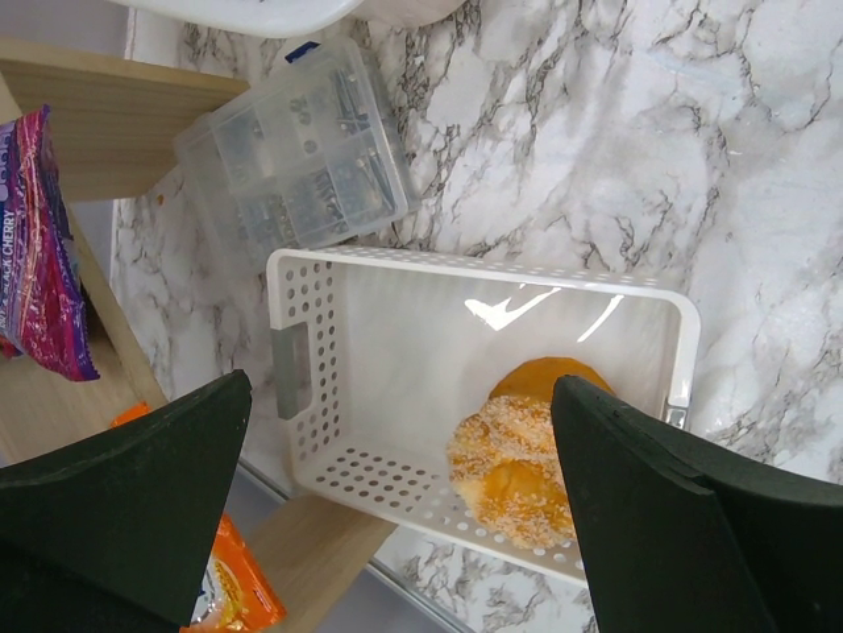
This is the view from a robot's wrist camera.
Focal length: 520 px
**I need the distance between the fingertips and the basket at (393, 342).
A. 60 centimetres
B. 31 centimetres**
B.

**The marble: how far in front of the fingers, along the direction the hand points?
A. 40 centimetres
B. 12 centimetres
C. 22 centimetres**
C.

**Distance from the jaw tips to the candy packet at (42, 303) along the approach axis?
A. 4 centimetres
B. 6 centimetres
C. 12 centimetres
D. 9 centimetres**
D.

**From the wrist camera, does the candy packet at (42, 303) show up left or right of the gripper?
A. right
B. left**
B.

**How far are you from the bread at (502, 449)? Measure from the fingertips.
A. 21 centimetres
B. 11 centimetres**
A.

